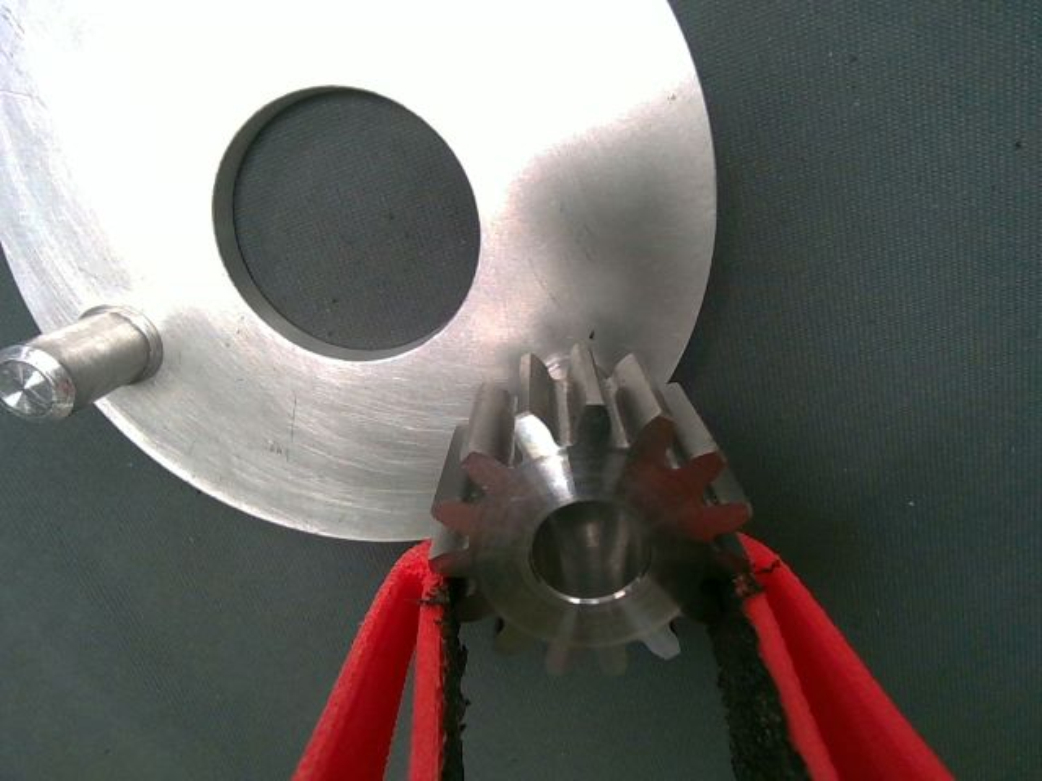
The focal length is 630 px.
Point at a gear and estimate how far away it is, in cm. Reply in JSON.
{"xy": [591, 505], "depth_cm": 8.0}
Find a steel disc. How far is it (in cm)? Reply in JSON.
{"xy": [565, 106], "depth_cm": 10.7}
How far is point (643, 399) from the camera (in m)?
0.08
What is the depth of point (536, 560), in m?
0.08
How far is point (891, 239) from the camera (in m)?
0.12
